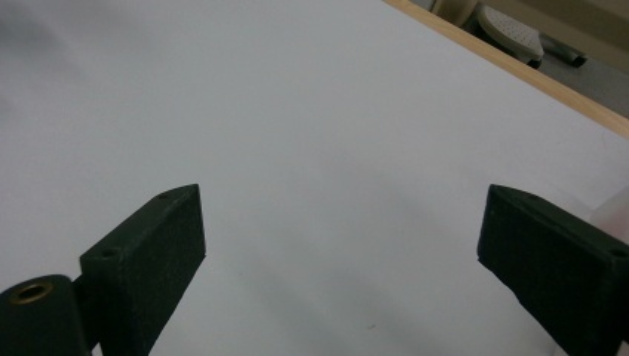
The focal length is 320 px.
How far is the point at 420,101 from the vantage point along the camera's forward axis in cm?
30.8

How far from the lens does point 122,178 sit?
20.4 centimetres

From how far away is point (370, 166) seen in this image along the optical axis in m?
0.248

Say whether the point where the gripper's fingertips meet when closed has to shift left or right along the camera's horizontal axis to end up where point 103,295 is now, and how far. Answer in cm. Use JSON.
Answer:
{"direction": "left", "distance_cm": 4.9}

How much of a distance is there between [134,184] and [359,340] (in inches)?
6.37

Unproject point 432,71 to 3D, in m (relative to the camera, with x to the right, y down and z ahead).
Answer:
(0.126, -0.113, 0.343)

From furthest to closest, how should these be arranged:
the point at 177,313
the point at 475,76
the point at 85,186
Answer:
the point at 475,76, the point at 85,186, the point at 177,313

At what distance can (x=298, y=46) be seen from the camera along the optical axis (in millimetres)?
330

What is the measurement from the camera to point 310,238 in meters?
0.202

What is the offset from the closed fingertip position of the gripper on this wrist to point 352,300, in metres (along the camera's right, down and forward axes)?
(0.013, 0.064, 0.071)

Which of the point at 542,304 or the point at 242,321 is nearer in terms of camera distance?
the point at 542,304

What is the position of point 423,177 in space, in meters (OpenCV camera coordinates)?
(0.085, 0.000, 0.251)

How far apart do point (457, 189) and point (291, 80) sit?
0.557 feet

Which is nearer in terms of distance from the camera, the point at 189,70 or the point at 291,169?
the point at 291,169

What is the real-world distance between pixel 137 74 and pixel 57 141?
8.4 centimetres

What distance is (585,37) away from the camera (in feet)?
3.616

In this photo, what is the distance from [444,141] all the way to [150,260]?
0.262 m

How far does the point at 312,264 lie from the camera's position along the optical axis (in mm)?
190

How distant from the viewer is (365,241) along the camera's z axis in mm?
208

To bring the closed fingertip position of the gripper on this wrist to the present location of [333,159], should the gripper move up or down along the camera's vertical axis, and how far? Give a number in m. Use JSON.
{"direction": "up", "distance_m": 0.020}

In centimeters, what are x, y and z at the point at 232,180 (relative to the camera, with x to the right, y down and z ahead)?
(-5.5, 0.2, 21.9)

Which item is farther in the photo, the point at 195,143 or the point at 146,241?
the point at 195,143

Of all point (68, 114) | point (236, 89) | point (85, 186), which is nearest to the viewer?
point (85, 186)

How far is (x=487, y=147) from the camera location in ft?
0.932

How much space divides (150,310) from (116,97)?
0.759ft

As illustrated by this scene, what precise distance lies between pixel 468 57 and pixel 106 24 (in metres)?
0.382

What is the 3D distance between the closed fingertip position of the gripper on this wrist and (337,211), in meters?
0.107
